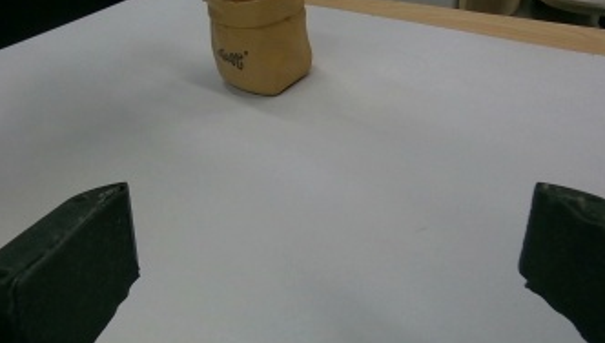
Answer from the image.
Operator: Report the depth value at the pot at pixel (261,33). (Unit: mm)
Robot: 288
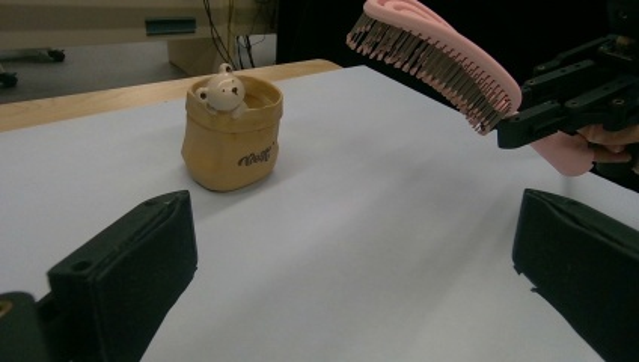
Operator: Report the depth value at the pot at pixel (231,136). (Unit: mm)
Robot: 252
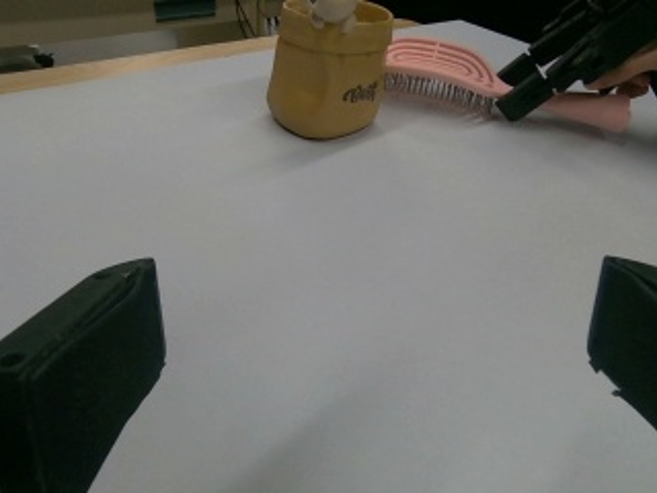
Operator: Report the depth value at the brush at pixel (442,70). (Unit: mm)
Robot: 361
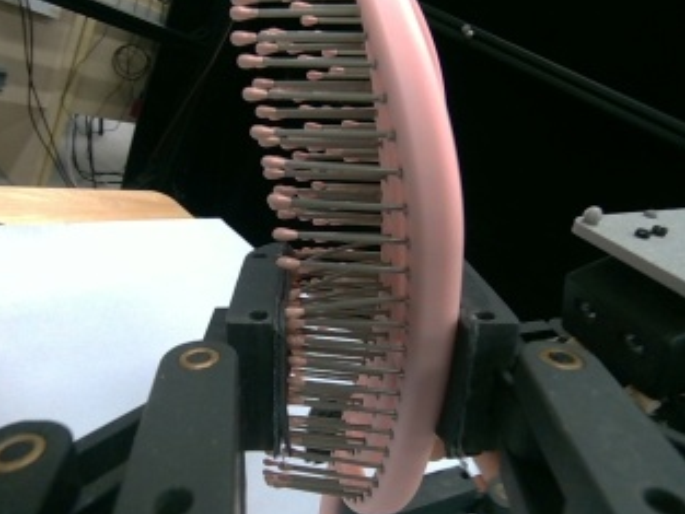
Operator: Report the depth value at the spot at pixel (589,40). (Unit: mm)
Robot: 949
